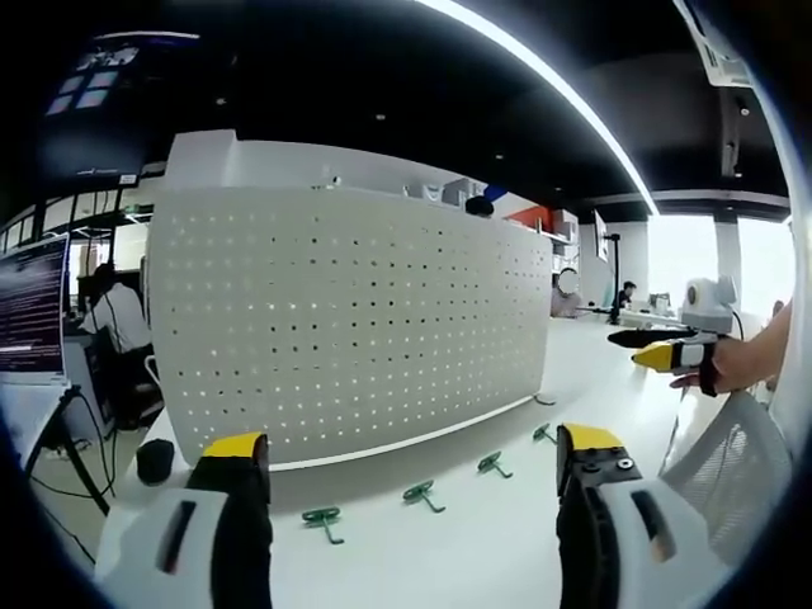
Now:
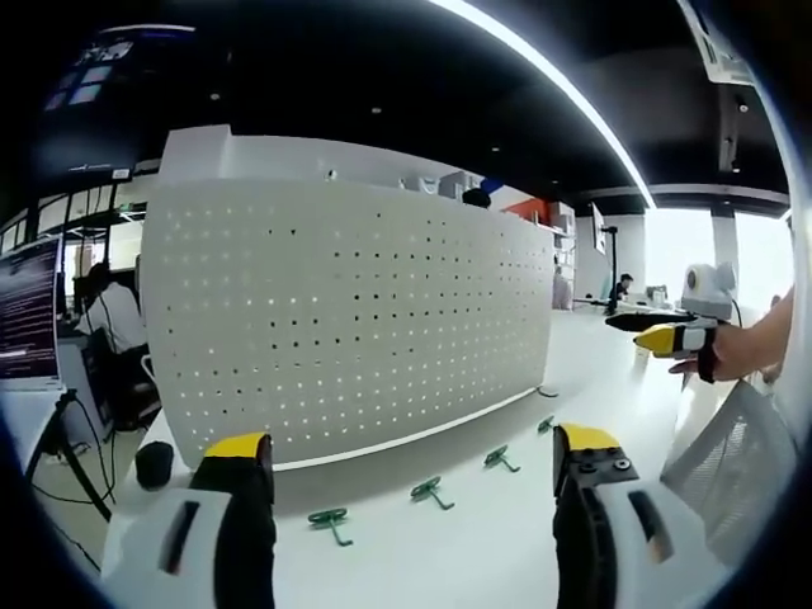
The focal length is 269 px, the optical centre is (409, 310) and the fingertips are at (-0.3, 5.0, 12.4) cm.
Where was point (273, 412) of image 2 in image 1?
[271, 414]
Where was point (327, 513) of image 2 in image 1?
[320, 512]
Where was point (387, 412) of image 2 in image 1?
[383, 417]
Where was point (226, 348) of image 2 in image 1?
[228, 350]
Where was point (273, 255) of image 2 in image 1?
[275, 262]
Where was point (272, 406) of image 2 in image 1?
[270, 407]
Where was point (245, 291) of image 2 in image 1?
[247, 296]
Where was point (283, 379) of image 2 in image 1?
[282, 382]
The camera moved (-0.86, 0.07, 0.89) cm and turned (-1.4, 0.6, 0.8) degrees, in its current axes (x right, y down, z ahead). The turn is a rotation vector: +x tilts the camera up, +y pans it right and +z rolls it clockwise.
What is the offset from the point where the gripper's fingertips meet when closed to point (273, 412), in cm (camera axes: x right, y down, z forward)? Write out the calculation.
Same point in image 1: (271, 414)
Lens distortion: too large to triangulate
Depth by eye ≈ 28.4 cm
Right of the camera ≈ -16.9 cm
Down from the camera ≈ 12.7 cm
From the fingertips = (right, down, depth) − fingertips = (-16.9, 12.7, 28.4) − (-0.3, 5.0, 12.4) = (-16.6, 7.7, 16.0) cm
Between the fingers? no
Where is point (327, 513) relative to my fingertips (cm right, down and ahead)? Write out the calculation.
Same point in image 1: (320, 512)
Lens distortion: too large to triangulate
Depth by eye ≈ 21.4 cm
Right of the camera ≈ -8.7 cm
Down from the camera ≈ 21.5 cm
From the fingertips = (right, down, depth) − fingertips = (-8.7, 21.5, 21.4) − (-0.3, 5.0, 12.4) = (-8.4, 16.5, 9.0) cm
Between the fingers? no
